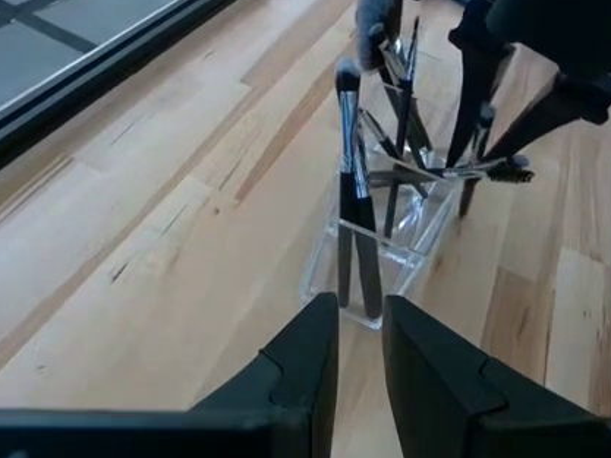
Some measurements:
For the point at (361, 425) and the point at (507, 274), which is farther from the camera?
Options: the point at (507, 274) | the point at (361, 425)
the point at (507, 274)
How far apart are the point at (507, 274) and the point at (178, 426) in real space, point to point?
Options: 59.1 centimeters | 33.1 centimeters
33.1 centimeters
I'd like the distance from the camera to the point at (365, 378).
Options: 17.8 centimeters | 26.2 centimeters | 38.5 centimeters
26.2 centimeters
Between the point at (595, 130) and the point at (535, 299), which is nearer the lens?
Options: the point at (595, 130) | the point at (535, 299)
the point at (535, 299)
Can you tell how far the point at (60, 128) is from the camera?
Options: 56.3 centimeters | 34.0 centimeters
34.0 centimeters
